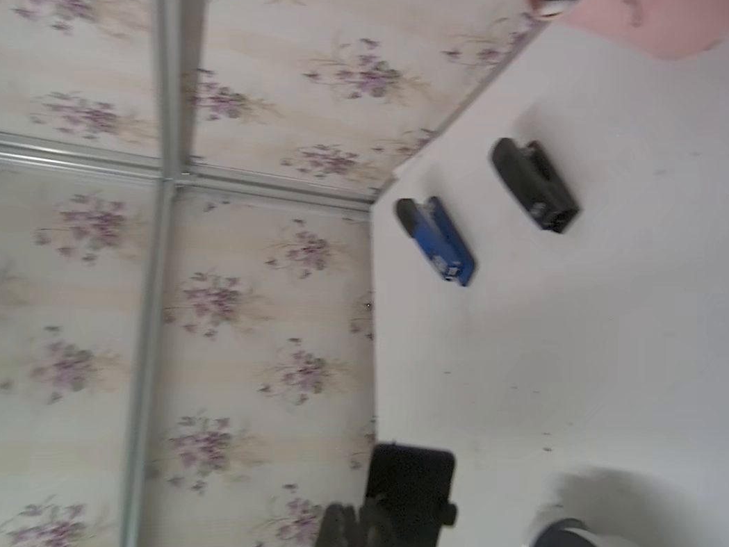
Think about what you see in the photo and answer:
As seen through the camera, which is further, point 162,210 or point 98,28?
point 162,210

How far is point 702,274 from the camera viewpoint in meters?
0.33

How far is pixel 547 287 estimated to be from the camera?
45.8 centimetres

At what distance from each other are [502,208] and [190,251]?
556 millimetres

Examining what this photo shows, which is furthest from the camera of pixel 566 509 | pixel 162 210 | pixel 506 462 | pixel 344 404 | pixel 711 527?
pixel 344 404

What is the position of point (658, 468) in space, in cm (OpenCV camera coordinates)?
(20.8, 12.8, 34.3)

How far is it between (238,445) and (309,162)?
470 millimetres

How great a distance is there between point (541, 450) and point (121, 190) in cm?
75.3

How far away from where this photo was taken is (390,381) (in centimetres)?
76.7

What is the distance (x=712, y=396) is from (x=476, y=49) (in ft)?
1.43

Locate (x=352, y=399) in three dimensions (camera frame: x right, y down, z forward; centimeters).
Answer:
(-2.3, 22.0, 87.9)

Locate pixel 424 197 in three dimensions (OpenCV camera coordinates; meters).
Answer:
(0.090, -0.108, 0.709)

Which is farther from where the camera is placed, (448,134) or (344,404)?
(344,404)

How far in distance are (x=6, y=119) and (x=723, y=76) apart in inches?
34.30

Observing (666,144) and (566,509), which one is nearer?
(666,144)

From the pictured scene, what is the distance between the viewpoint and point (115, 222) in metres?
0.79

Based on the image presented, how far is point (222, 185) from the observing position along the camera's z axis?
848mm

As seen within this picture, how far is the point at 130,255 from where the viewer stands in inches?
31.08

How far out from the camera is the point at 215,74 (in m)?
0.61

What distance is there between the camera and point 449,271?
0.57 meters

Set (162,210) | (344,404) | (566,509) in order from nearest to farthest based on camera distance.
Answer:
(566,509), (162,210), (344,404)

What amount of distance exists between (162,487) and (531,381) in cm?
59.3

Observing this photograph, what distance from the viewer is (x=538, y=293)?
470mm
